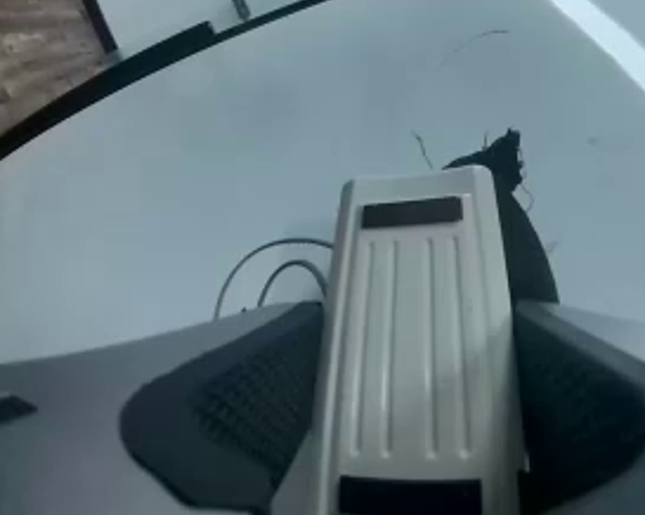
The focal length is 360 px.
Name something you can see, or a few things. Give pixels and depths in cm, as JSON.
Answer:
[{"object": "eraser", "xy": [412, 348], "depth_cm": 9.4}]

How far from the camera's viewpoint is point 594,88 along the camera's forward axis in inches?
5.42

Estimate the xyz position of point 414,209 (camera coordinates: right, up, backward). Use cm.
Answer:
(2.7, 1.4, -10.3)

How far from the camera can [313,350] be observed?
0.101 meters

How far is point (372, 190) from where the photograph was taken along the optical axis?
0.109 m

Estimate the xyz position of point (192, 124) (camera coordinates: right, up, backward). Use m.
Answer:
(-0.099, 0.092, -0.251)

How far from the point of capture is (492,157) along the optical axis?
141 millimetres

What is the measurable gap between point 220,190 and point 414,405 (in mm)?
154

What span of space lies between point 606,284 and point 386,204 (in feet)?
0.272

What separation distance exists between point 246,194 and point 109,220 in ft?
0.334

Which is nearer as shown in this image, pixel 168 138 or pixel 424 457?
pixel 424 457

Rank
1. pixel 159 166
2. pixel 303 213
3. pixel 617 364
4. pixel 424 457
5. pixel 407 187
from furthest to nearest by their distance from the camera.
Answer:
pixel 159 166, pixel 303 213, pixel 407 187, pixel 424 457, pixel 617 364

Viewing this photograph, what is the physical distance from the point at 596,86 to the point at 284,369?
0.643 feet

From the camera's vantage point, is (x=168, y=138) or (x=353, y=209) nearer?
(x=353, y=209)

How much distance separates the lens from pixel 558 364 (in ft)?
0.230

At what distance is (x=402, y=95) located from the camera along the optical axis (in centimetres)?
18.8

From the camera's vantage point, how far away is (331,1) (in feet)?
0.989

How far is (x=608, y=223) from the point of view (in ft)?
0.362
